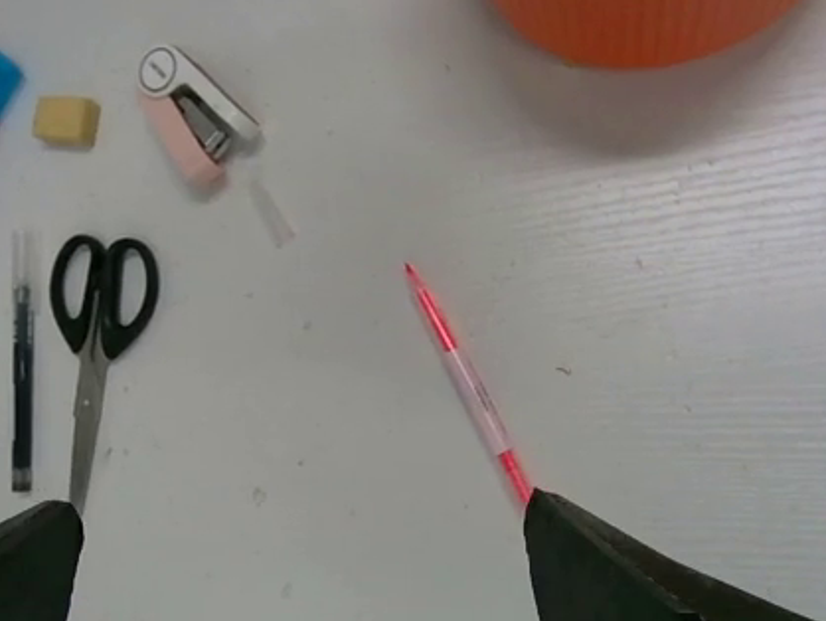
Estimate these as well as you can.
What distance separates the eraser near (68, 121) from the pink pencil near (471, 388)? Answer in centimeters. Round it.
25 cm

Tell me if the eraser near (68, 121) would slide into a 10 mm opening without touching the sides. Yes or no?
no

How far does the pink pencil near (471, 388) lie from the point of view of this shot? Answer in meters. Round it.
0.34 m

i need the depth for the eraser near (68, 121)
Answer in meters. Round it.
0.41 m

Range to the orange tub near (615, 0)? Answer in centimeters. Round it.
24 cm

